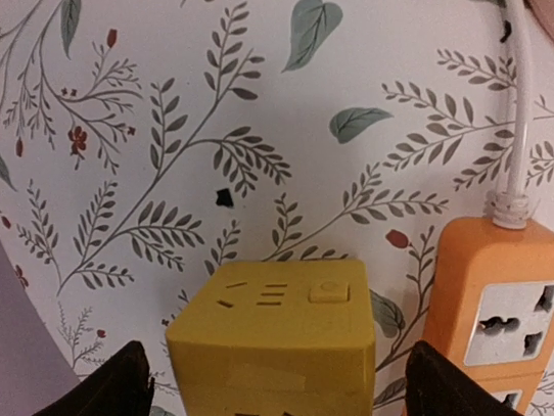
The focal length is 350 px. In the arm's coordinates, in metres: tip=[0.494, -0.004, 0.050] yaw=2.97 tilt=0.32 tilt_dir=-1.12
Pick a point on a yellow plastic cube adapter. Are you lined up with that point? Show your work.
Yellow plastic cube adapter: pixel (272, 345)
Going straight down, the gripper lands at: (278, 365)
Error right in the picture ≈ 0.000 m
Error up in the picture ≈ 0.013 m
Picture right, in the arm's axes = (cos(yaw), sin(yaw)) = (cos(2.97), sin(2.97)) = (-0.985, 0.171)
Picture up, in the arm's axes = (-sin(yaw), cos(yaw)) = (-0.171, -0.985)
Move = error right × picture right + error up × picture up = 0.000 × (-0.985, 0.171) + 0.013 × (-0.171, -0.985) = (-0.002, -0.013) m
Target = tip + move = (0.494, -0.004) + (-0.002, -0.013) = (0.492, -0.017) m
Length of the move = √((-0.002)² + (-0.013)²) = 0.013 m
Lined up (within 0.02 m)? 0.013 < 0.02, so yes
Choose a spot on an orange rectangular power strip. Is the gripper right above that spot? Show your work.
Orange rectangular power strip: pixel (503, 281)
Going straight down, the gripper lands at: (278, 365)
Error right in the picture ≈ 0.072 m
Error up in the picture ≈ 0.021 m
Picture right, in the arm's axes = (cos(yaw), sin(yaw)) = (cos(2.97), sin(2.97)) = (-0.985, 0.171)
Picture up, in the arm's axes = (-sin(yaw), cos(yaw)) = (-0.171, -0.985)
Move = error right × picture right + error up × picture up = 0.072 × (-0.985, 0.171) + 0.021 × (-0.171, -0.985) = (-0.075, -0.008) m
Target = tip + move = (0.494, -0.004) + (-0.075, -0.008) = (0.419, -0.012) m
Length of the move = √((-0.075)² + (-0.008)²) = 0.075 m
Lined up (within 0.02 m)? 0.075 ≥ 0.02, so no
